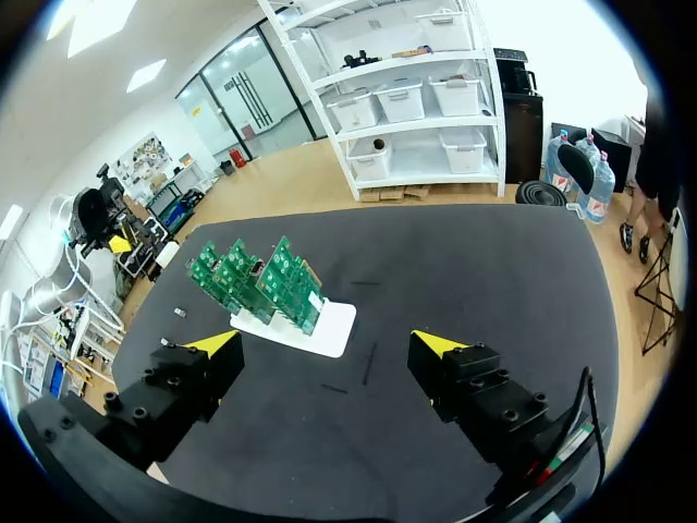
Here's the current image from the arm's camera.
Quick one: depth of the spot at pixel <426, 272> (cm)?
31.3 cm.
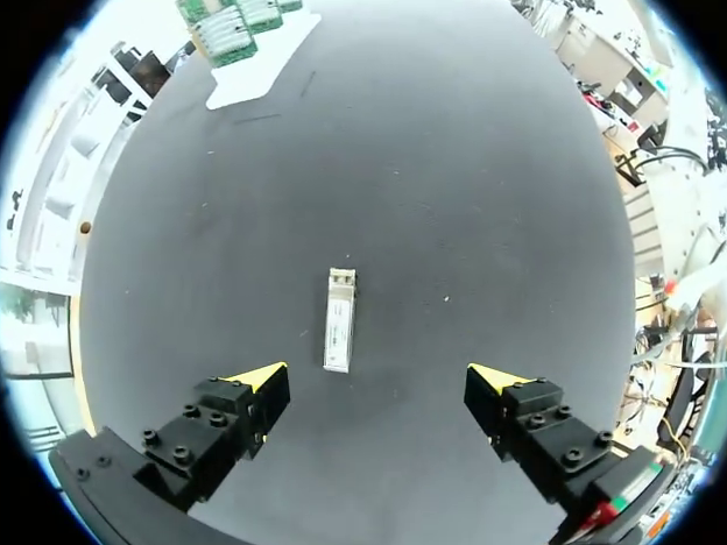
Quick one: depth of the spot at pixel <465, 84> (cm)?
16.5 cm.
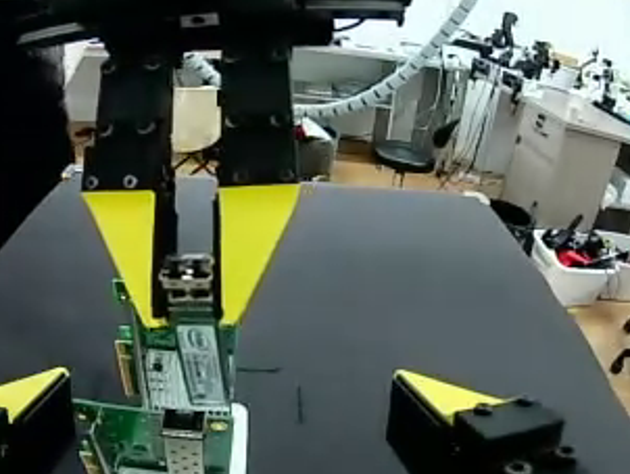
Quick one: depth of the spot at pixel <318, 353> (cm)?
38.4 cm.
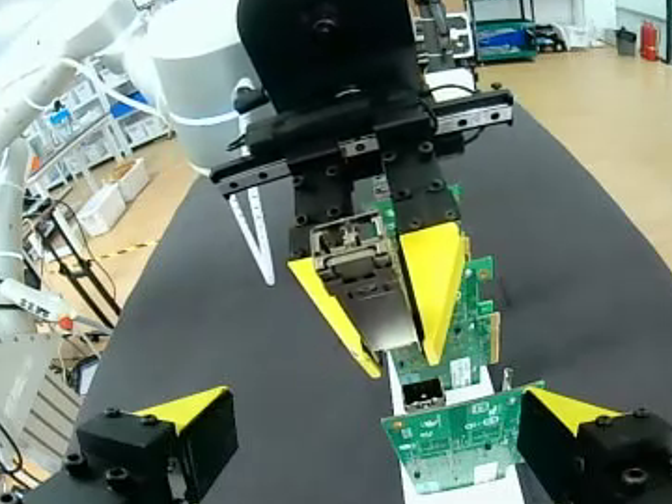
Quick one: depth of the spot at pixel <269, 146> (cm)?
16.3 cm.
